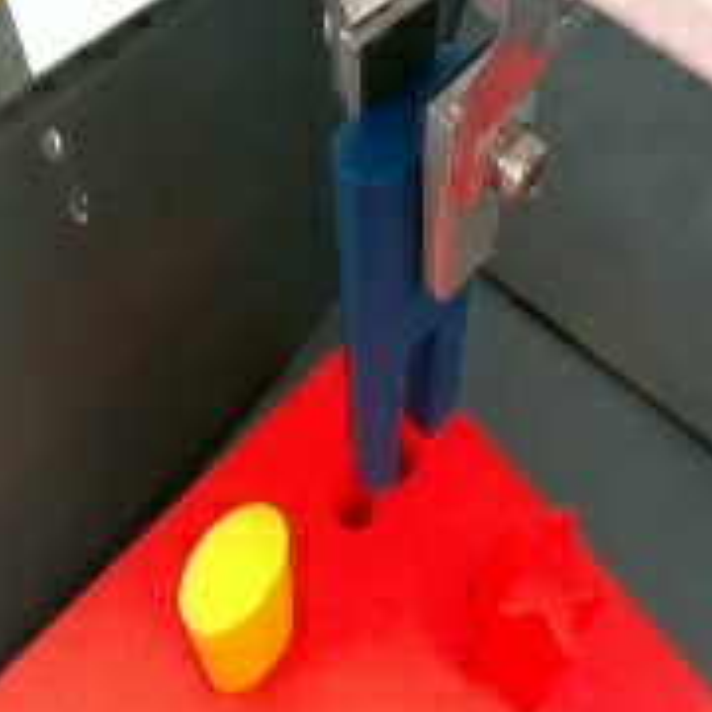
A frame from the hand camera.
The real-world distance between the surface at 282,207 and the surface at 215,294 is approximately 4.7 cm.
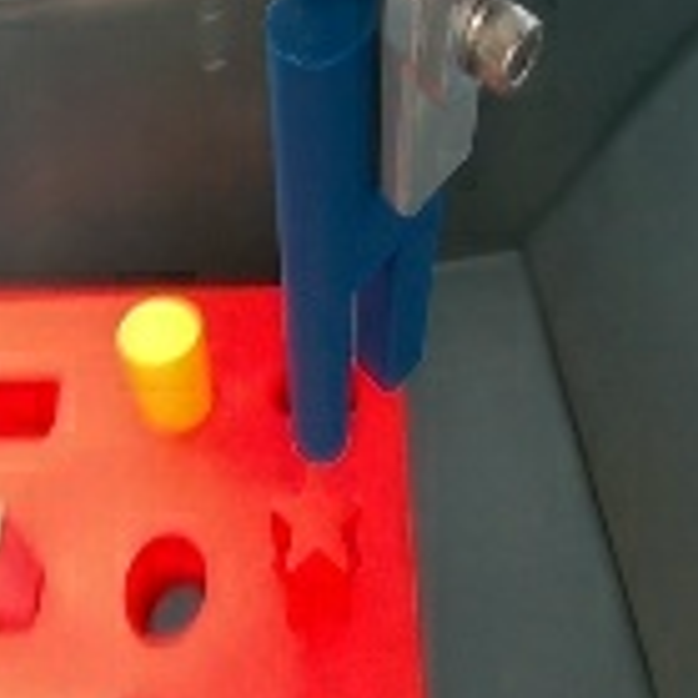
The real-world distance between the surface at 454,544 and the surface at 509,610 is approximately 3.6 cm.
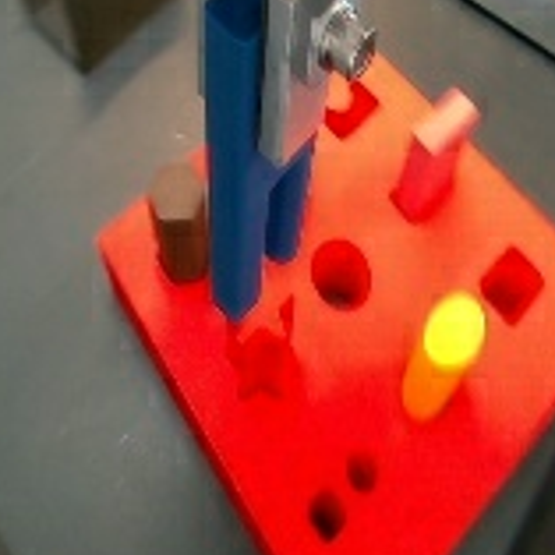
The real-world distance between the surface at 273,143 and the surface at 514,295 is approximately 28.1 cm.
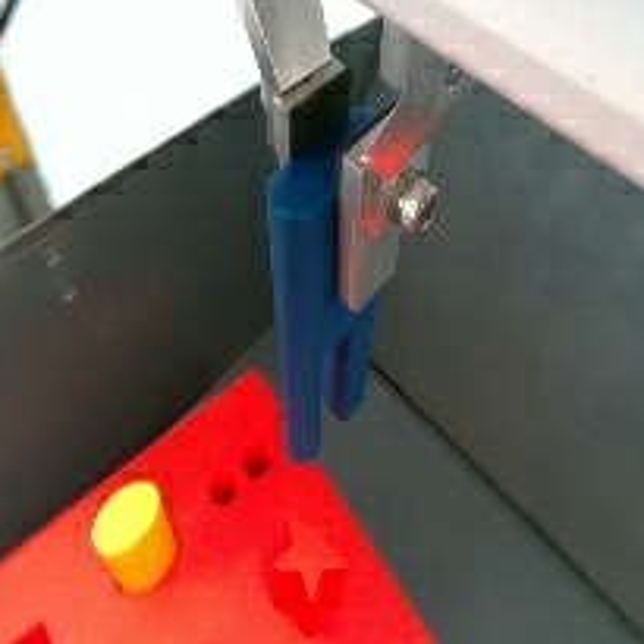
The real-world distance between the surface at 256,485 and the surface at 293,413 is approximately 15.0 cm.
